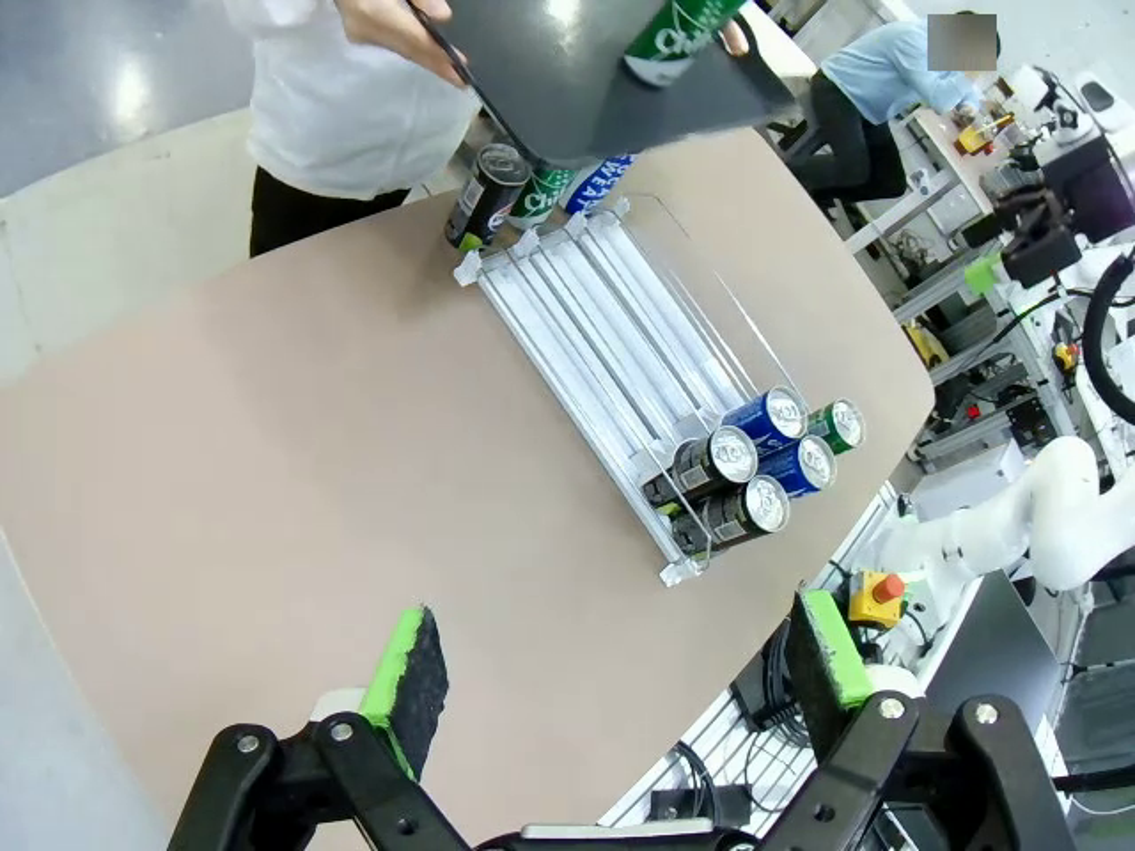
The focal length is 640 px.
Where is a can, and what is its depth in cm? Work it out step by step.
Pixel: (715, 461)
Endpoints: (687, 441), (708, 494)
Span in the image = sqrt((708 - 687)^2 + (494 - 441)^2) = 57 px
Actual span ≈ 5.2 cm
Distance from the camera = focal length * actual span / span in the image = 640 * 5.2 / 57 = 58.4 cm
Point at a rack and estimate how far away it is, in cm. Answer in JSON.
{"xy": [600, 309], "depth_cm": 68.7}
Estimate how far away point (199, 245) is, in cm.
135.6
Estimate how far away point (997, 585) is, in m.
1.046
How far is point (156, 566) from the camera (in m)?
0.414
